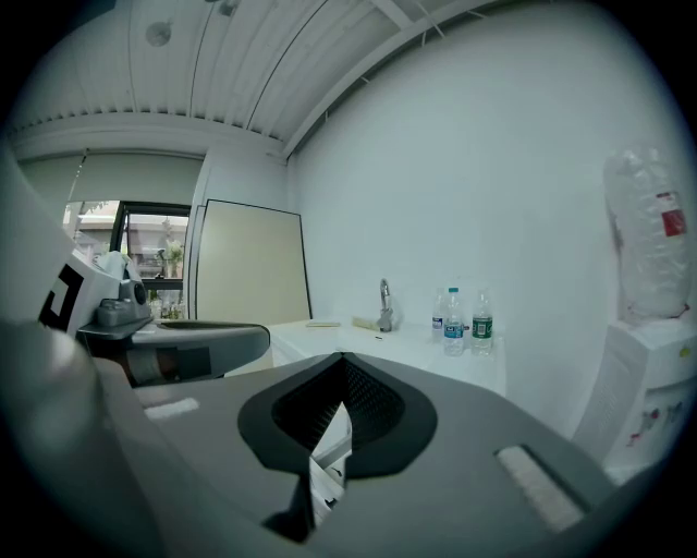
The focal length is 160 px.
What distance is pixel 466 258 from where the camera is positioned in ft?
1.847

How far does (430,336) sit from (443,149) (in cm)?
83.8

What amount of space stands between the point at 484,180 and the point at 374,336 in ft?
2.702

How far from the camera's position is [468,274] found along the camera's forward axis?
55.8 cm

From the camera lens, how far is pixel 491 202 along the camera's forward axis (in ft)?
1.555

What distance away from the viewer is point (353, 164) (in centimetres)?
102.8

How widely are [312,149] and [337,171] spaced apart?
2.288 ft

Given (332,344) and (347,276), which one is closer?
(332,344)

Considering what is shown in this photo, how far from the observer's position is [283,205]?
1753 mm

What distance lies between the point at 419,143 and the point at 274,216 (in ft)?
4.336

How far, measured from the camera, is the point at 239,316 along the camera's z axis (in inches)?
41.36

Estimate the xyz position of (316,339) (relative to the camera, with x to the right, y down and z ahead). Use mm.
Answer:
(-151, 302, 743)

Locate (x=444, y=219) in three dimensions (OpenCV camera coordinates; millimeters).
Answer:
(410, -239, 622)

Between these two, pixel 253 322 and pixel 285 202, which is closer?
pixel 253 322

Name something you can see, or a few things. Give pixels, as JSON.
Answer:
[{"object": "water dispenser", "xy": [653, 349]}]

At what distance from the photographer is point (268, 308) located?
120.2 cm

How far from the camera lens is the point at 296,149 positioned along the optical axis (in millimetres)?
1779

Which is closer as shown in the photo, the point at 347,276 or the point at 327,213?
the point at 347,276
